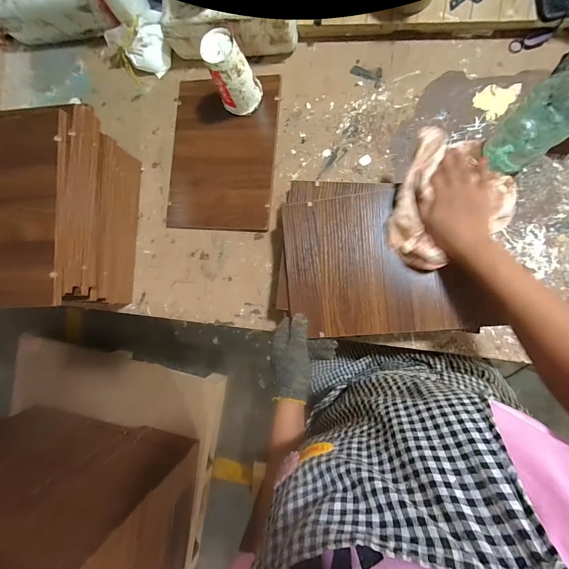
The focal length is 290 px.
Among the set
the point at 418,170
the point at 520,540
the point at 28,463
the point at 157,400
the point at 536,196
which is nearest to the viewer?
the point at 520,540

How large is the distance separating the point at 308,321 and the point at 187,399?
1.200 meters

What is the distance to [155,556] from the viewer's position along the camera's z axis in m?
1.209

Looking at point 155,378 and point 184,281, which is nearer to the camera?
point 184,281

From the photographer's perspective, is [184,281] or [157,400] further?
[157,400]

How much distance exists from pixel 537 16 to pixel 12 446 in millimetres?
2017

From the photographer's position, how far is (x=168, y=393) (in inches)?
58.17

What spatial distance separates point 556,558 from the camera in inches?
5.72

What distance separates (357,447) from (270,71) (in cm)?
69.2

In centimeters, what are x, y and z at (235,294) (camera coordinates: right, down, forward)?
(-10.2, 2.0, 59.4)

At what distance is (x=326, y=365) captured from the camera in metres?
0.667

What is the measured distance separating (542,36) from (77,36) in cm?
98.3

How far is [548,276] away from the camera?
50.3 centimetres

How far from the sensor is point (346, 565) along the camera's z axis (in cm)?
19.2

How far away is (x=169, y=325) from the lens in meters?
1.472

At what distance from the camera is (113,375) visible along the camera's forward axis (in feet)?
5.148

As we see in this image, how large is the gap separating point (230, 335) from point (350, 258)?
1153 millimetres

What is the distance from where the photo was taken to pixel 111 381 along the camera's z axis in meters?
1.579

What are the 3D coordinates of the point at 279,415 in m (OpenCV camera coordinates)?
(-0.008, 0.198, 0.433)

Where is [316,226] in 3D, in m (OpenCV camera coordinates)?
(0.055, -0.099, 0.485)

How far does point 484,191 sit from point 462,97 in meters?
0.246

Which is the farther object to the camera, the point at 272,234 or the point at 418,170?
the point at 272,234

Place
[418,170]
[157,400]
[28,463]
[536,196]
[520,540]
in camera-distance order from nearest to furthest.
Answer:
1. [520,540]
2. [418,170]
3. [536,196]
4. [28,463]
5. [157,400]
